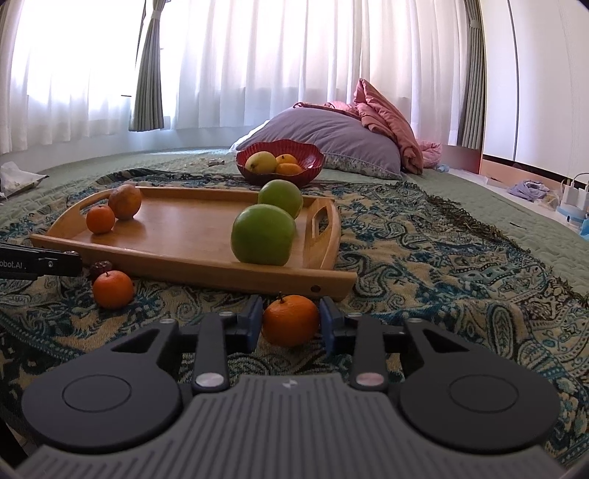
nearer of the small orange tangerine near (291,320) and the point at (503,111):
small orange tangerine near (291,320)
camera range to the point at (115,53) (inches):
48
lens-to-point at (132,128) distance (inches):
59
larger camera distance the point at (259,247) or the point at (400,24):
point at (400,24)
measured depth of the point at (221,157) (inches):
46
